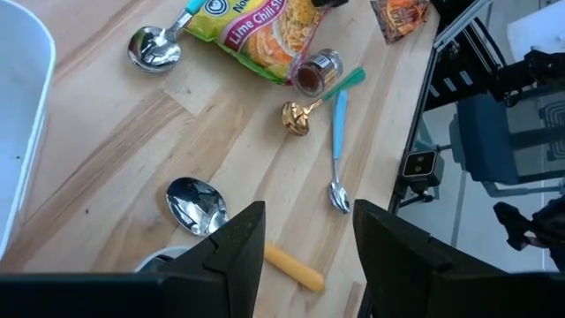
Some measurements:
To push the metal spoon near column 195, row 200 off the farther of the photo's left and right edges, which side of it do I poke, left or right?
left

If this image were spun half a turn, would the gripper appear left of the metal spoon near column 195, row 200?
yes

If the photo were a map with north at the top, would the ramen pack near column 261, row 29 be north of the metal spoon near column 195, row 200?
yes

